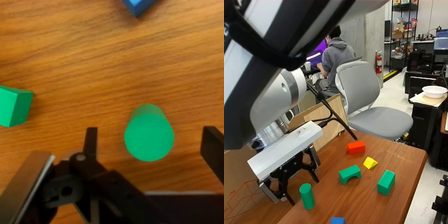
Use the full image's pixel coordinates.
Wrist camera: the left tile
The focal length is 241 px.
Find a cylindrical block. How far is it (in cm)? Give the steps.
Pixel: (149, 136)
Edges: (126, 146), (168, 122)
Span in pixels = √((168 - 126)² + (146 - 122)²) = 48 px
Physical span ≈ 3.1 cm
Depth = focal length × physical span / span in pixels = 241 × 3.1 / 48 = 15.6 cm
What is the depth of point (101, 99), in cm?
21.2
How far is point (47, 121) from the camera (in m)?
0.221
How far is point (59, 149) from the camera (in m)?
0.222
